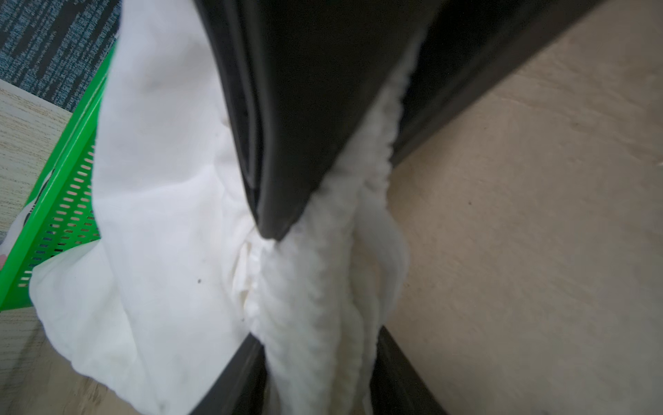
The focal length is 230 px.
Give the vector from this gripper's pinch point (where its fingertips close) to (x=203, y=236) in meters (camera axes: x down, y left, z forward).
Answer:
(-0.035, 0.059, 0.019)

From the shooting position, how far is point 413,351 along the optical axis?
99 mm

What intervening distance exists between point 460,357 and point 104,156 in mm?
182

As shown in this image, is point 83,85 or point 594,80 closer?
point 594,80

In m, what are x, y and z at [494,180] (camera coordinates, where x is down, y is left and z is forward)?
(-0.009, -0.075, 0.101)

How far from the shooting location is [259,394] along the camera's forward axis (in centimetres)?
7.5

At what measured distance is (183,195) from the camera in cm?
12.1

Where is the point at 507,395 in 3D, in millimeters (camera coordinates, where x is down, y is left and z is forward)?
(62, -63, 80)

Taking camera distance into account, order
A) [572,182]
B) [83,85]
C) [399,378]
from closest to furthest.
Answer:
[399,378] → [572,182] → [83,85]

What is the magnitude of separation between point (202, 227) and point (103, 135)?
64mm

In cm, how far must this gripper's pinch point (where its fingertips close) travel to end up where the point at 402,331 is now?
3.7

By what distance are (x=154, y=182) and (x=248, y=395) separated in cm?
10.6

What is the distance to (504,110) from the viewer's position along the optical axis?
107 mm

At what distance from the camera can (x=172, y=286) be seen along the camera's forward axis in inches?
4.45

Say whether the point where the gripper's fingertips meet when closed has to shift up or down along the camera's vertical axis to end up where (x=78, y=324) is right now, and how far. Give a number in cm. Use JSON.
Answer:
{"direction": "down", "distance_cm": 3.3}

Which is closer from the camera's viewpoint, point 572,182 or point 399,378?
point 399,378

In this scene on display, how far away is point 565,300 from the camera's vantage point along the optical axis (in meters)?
0.08

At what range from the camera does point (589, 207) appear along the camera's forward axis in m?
0.08

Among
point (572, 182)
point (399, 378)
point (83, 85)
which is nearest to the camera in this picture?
point (399, 378)

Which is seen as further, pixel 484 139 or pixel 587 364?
pixel 484 139

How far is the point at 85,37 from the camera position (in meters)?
0.37

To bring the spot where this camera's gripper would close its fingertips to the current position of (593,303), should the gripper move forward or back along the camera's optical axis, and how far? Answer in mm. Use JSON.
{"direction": "back", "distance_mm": 20}

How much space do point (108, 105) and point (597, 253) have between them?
202 millimetres

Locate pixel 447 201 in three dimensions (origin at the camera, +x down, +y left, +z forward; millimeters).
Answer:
(0, -58, 109)

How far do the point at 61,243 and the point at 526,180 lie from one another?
1.305 ft

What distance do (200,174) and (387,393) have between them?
12.0 cm

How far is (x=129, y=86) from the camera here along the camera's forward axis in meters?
0.10
